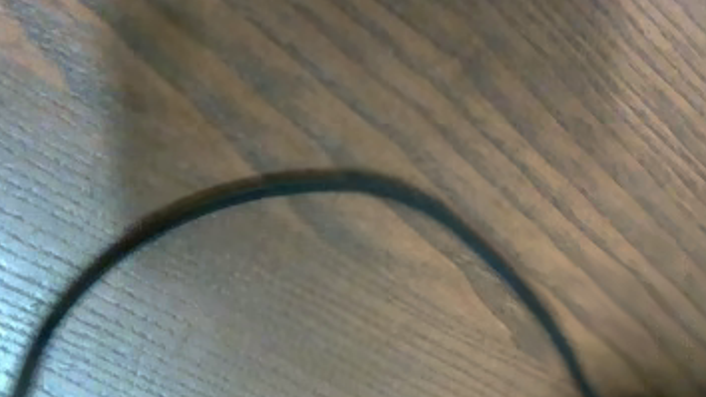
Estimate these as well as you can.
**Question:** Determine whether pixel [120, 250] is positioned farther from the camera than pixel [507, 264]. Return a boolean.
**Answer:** false

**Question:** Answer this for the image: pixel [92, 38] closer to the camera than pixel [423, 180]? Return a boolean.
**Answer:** true

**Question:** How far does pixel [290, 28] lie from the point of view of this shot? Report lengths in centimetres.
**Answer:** 18.9 cm

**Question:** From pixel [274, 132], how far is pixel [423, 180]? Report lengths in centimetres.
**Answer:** 5.0 cm

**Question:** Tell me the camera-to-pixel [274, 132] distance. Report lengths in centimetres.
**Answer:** 19.2 cm

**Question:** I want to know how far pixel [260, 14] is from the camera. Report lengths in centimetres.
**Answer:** 18.7 cm

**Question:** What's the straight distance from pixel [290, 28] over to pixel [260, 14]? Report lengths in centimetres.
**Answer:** 0.9 cm

